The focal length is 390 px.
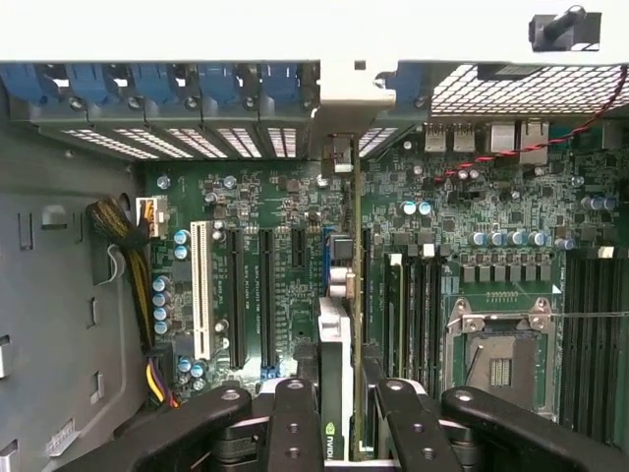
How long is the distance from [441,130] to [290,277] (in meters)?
0.130

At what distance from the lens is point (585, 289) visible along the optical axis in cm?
25.5

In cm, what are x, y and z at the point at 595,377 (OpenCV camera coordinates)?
(19.2, 9.3, 26.1)

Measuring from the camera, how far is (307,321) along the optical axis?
0.253 m

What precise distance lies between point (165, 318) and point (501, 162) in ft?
0.759

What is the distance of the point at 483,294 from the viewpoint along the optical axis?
257mm

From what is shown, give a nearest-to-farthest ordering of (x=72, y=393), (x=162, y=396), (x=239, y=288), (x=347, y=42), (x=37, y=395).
(x=347, y=42)
(x=37, y=395)
(x=72, y=393)
(x=162, y=396)
(x=239, y=288)

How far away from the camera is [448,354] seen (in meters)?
0.258

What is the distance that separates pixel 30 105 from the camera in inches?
5.21

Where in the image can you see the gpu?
(336,344)

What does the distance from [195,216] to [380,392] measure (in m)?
0.177

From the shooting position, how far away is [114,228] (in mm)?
178

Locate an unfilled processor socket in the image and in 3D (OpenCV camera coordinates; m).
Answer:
(501, 355), at (0.127, 0.077, 0.259)

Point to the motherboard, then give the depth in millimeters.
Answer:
[247, 217], 247 millimeters

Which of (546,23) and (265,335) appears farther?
(265,335)

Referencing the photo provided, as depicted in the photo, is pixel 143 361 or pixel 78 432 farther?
pixel 143 361

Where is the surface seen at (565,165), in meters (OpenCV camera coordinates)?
(0.167, -0.050, 0.254)

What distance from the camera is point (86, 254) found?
187mm

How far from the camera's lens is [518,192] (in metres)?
0.242

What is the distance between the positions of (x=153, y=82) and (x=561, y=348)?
0.953 ft
